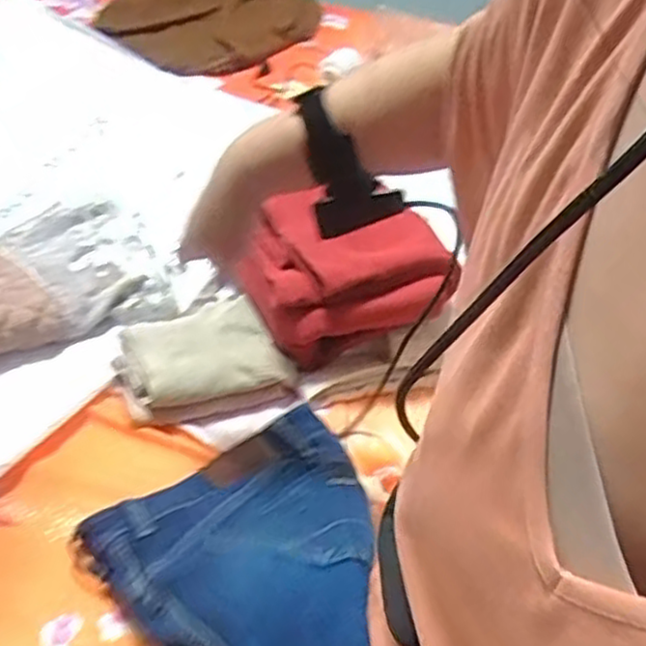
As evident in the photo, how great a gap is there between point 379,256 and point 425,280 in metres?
0.053

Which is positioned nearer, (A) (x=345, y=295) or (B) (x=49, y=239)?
(A) (x=345, y=295)

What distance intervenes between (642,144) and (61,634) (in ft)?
1.817

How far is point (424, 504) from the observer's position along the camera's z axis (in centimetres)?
30.4

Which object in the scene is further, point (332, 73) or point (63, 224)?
point (332, 73)

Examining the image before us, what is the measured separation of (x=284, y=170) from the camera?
530 millimetres

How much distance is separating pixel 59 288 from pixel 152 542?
354 millimetres

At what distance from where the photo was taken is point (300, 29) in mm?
1700

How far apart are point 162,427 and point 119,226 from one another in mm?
287

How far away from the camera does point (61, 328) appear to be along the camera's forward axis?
2.599ft

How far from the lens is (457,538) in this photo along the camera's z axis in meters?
0.277

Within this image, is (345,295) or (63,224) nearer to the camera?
(345,295)

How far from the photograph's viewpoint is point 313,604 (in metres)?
0.432

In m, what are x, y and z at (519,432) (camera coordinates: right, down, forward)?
(0.067, 0.037, 0.253)

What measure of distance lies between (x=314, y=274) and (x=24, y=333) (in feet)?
1.021

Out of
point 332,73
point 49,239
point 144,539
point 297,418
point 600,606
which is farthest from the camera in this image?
point 332,73

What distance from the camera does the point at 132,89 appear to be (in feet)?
4.058

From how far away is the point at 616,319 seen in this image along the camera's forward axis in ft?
0.740

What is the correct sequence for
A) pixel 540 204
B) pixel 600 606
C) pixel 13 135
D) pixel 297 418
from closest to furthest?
pixel 600 606, pixel 540 204, pixel 297 418, pixel 13 135

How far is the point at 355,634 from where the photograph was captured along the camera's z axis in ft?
1.321

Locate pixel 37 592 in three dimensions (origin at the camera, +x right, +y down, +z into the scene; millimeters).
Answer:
(-233, 219, 594)

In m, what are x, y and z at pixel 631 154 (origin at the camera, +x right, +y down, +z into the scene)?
(0.080, -0.044, 0.193)

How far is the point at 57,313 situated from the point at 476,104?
21.05 inches
